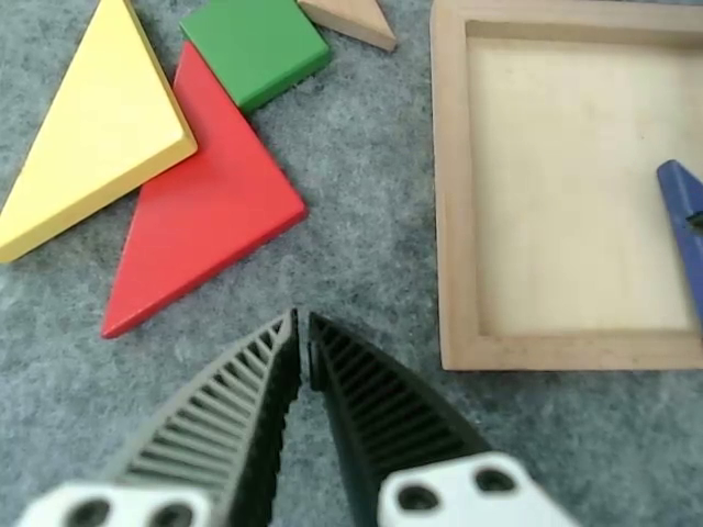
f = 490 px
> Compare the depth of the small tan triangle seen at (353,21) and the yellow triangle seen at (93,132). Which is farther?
the small tan triangle
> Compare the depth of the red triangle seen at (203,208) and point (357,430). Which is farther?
the red triangle seen at (203,208)
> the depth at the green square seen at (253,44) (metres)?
roughly 0.156 m
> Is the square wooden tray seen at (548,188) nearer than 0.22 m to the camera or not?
yes
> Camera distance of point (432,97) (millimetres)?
roughly 165 mm
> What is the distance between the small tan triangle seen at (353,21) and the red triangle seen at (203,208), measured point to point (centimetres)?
roughly 8.0 cm
